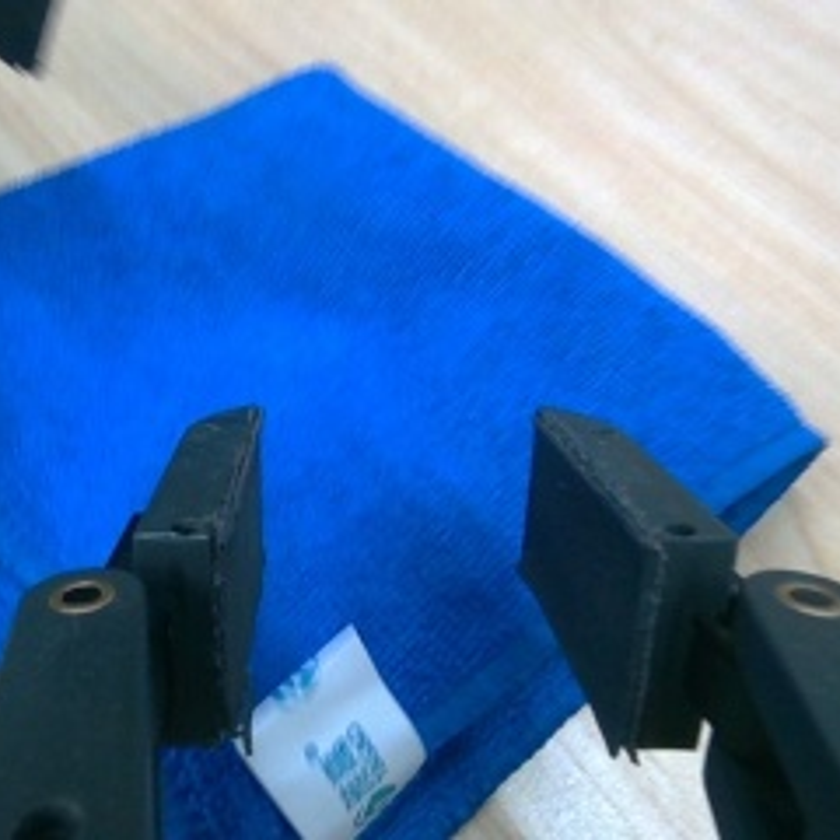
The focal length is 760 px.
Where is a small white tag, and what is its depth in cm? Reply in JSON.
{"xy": [341, 750], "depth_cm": 11.2}
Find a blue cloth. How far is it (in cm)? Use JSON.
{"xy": [278, 260], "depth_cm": 16.9}
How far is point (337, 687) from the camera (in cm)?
11.6
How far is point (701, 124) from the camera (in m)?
0.212
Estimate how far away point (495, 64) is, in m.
0.230
